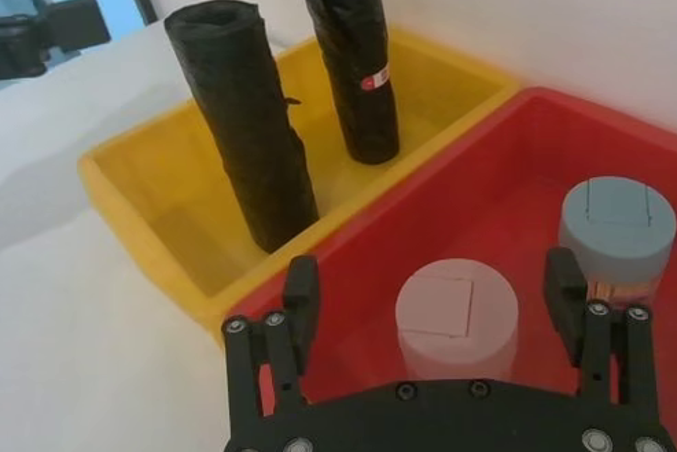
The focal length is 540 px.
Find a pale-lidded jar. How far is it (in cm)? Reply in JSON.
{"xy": [455, 319], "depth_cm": 20.9}
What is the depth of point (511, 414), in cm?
10.4
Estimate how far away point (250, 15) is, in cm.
26.2
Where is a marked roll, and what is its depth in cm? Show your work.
Location: (345, 26)
Edge pixels: (321, 53), (387, 41)
Apparent size = sqrt((387 - 321)^2 + (53 - 41)^2) = 67 px
True size ≈ 4.4 cm
Distance from the camera = focal length * true size / apparent size = 540 * 4.4 / 67 = 35.5 cm
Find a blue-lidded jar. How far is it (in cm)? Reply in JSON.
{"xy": [615, 234], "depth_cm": 23.3}
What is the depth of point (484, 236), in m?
0.339
